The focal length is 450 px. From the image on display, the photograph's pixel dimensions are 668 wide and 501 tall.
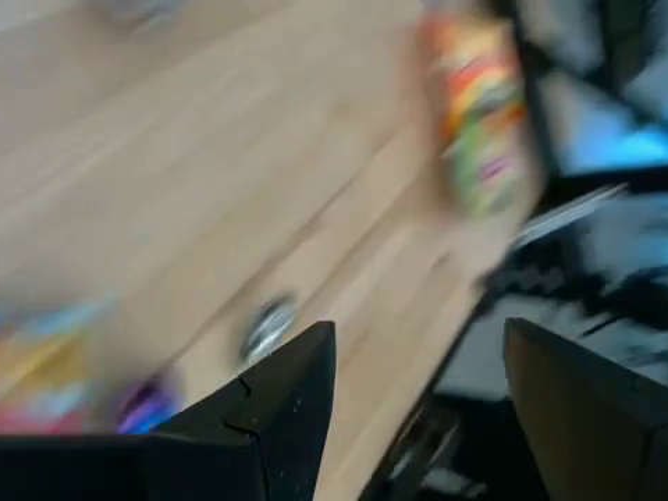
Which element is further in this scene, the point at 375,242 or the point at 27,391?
the point at 375,242

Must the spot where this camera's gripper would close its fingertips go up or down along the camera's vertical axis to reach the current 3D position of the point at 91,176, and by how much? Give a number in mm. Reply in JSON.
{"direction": "up", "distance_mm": 61}

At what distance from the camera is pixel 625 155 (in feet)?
1.93

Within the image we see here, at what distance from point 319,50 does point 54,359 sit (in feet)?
0.93

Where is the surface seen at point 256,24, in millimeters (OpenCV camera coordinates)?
(-54, -161, 327)

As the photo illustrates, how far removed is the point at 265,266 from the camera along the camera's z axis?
0.34m

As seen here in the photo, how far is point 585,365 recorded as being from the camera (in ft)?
0.24

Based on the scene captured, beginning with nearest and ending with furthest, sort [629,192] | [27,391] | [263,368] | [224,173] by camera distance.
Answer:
[263,368] → [27,391] → [224,173] → [629,192]

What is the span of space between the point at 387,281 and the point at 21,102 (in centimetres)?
29.7

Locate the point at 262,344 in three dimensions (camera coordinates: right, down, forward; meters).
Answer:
(-0.051, 0.069, 0.334)

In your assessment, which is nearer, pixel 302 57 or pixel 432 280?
pixel 302 57

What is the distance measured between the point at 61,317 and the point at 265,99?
194mm

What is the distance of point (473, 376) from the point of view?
536 mm

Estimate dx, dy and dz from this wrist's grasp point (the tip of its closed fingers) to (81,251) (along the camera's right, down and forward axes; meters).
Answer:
(-0.157, -0.020, 0.150)

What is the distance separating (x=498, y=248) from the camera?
0.57m

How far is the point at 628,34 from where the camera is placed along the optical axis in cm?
69.9

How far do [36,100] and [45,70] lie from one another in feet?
0.06

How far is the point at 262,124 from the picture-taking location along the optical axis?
0.33 metres

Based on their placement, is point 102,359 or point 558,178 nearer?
point 102,359

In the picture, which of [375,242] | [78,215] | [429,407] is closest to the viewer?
[78,215]

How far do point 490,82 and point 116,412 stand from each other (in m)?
0.45

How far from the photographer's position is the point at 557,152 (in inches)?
25.39

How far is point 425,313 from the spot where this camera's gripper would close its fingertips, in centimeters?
36.9

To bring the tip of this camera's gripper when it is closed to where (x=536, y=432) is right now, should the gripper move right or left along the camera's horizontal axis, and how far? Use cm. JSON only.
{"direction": "right", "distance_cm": 2.0}

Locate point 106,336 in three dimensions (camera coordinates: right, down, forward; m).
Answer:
(-0.128, 0.049, 0.267)

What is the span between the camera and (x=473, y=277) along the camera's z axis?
52.9 centimetres

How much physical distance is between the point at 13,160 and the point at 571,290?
770 millimetres
